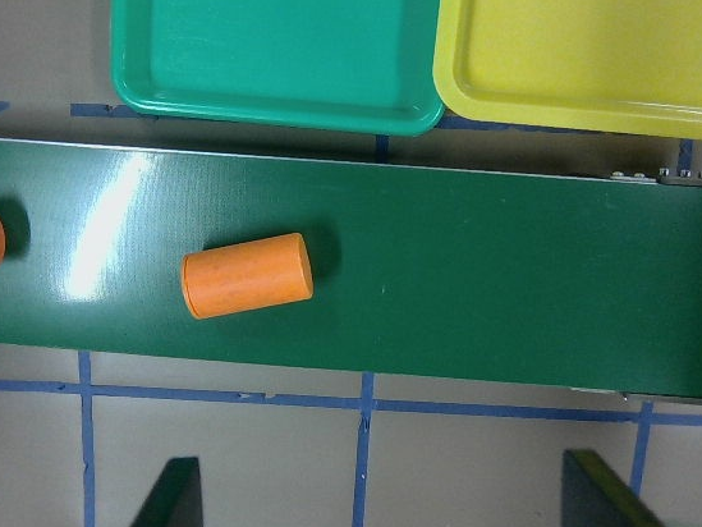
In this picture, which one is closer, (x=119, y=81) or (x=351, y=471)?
(x=119, y=81)

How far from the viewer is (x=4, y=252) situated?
42.0 centimetres

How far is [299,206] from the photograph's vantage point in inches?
16.26

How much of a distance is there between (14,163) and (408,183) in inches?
10.84

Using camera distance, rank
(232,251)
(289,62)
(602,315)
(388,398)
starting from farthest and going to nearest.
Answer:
(388,398), (289,62), (602,315), (232,251)

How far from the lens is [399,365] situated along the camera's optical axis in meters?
0.431

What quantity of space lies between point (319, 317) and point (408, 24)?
0.231 meters

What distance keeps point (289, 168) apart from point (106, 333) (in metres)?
0.180

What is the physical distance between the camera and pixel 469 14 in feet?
1.467

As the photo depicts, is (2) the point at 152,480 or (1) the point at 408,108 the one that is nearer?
(1) the point at 408,108

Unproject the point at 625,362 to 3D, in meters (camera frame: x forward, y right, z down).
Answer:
(0.428, 0.194, 0.070)

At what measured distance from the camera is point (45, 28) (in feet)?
1.492

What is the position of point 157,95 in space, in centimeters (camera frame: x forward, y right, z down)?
(45.2, -14.9, -12.9)

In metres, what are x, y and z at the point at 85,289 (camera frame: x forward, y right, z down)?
(0.425, -0.192, 0.019)

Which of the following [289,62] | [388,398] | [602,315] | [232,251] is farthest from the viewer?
[388,398]

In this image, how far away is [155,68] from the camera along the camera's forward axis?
0.457m

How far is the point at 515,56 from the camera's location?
45.3 cm

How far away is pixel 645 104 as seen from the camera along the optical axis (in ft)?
1.504

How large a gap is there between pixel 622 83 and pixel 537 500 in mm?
356

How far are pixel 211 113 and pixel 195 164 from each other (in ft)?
0.180

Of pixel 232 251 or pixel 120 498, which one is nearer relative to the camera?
pixel 232 251

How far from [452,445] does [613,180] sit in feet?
0.847

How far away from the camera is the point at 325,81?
0.458 meters
